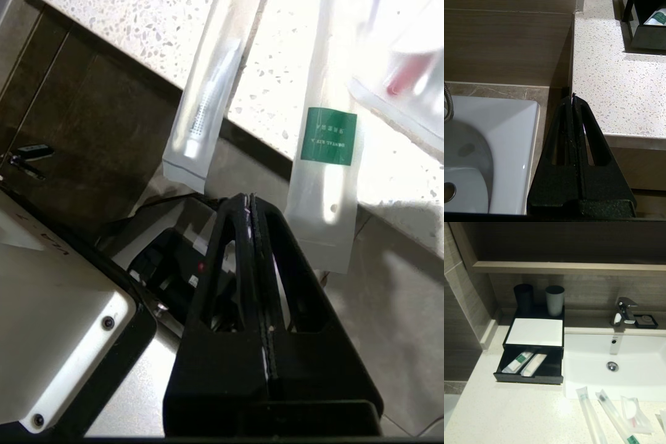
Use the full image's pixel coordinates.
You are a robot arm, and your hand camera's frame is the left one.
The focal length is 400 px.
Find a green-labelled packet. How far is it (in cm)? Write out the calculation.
Location: (326, 156)
Edge pixels: (299, 131), (364, 140)
Size in pixels = sqrt((364 - 299)^2 + (140 - 131)^2) = 66 px
Actual size: about 3.6 cm
Depth = focal length * actual size / size in pixels = 400 * 3.6 / 66 = 21.8 cm
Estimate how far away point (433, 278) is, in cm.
98.5
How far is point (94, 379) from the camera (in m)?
0.32
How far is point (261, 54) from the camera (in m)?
0.24
